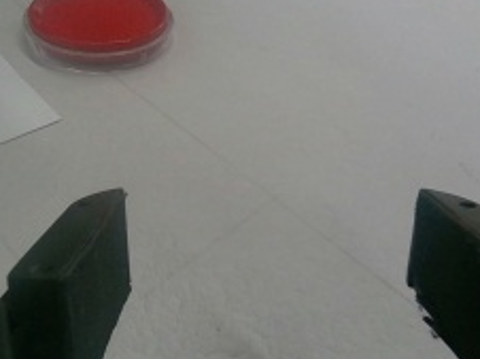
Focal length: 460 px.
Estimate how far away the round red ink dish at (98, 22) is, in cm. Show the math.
True span ~ 7.5 cm
Opposite edges: (26, 26), (170, 26)
Span in the image = 170 - 26 = 144 px
Depth = focal length * true span / span in the image = 460 * 7.5 / 144 = 24.0 cm
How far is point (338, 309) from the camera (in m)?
0.161
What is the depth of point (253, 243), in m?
0.176
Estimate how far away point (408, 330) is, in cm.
15.8
